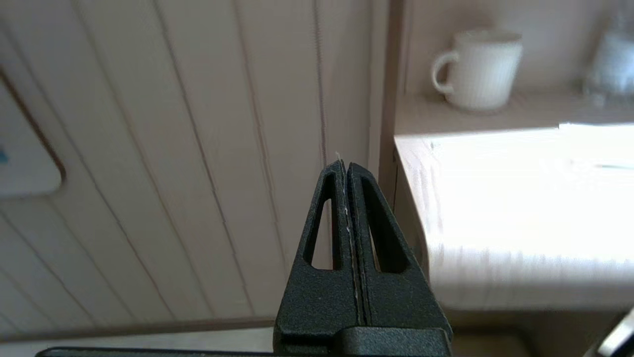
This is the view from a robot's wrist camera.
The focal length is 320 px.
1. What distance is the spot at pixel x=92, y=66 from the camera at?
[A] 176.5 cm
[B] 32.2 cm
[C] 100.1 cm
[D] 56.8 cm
[D]
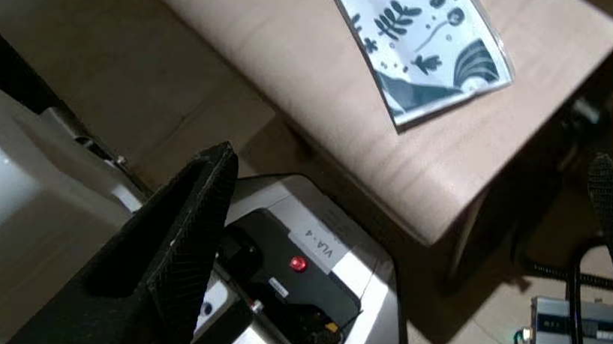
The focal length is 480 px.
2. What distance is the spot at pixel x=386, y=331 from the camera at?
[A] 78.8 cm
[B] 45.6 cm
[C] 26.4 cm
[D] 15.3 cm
[A]
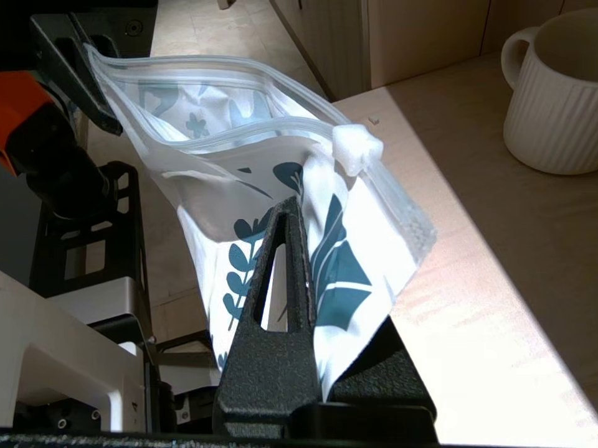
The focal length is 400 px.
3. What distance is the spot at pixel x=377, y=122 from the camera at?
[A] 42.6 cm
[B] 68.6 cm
[A]
